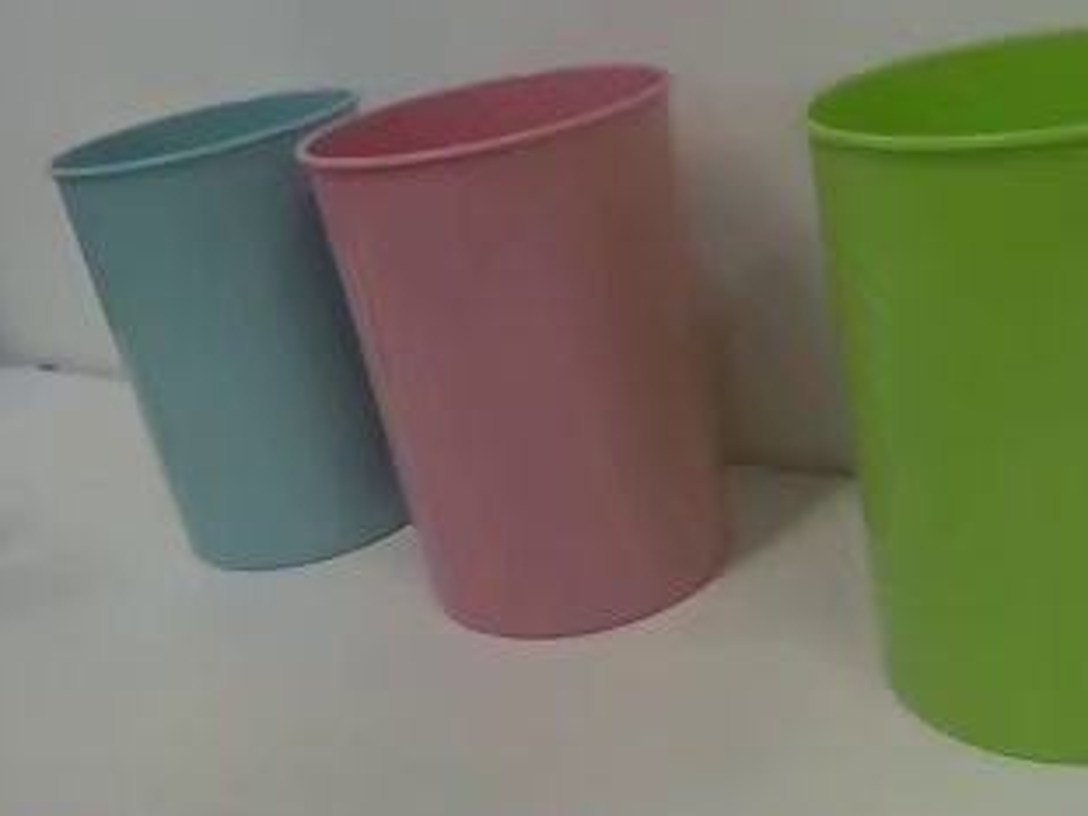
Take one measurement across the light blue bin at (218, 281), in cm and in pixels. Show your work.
True span ≈ 26.8 cm
Opposite edges: (199, 111), (290, 564)
Span in pixels = √((290 - 199)² + (564 - 111)²) = 462 px
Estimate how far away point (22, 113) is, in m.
0.97
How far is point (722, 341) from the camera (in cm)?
70.1
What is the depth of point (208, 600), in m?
0.72
